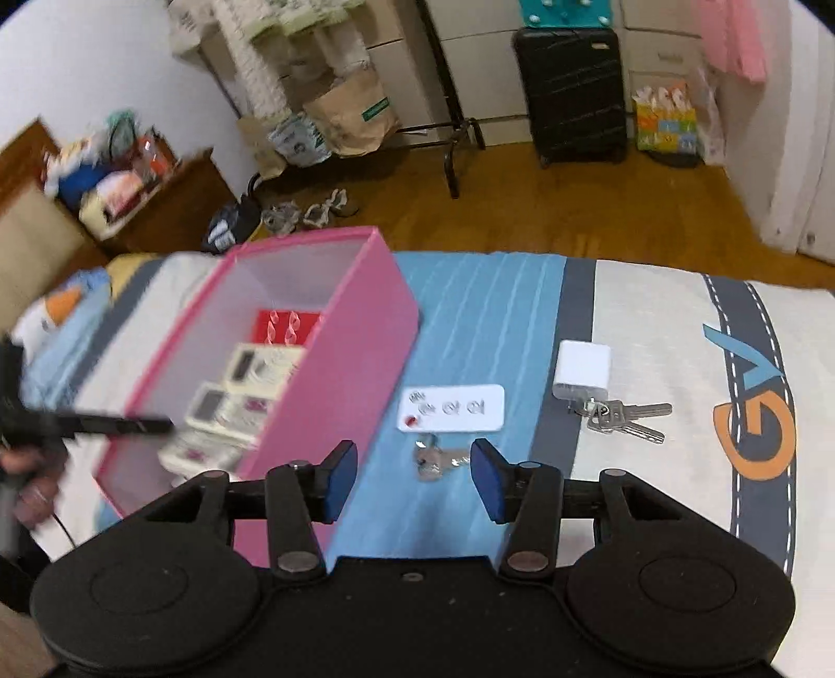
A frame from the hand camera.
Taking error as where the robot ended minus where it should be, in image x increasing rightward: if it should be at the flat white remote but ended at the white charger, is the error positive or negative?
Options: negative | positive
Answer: positive
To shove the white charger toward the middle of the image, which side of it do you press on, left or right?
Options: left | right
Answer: right
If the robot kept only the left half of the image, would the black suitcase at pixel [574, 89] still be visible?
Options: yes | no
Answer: no
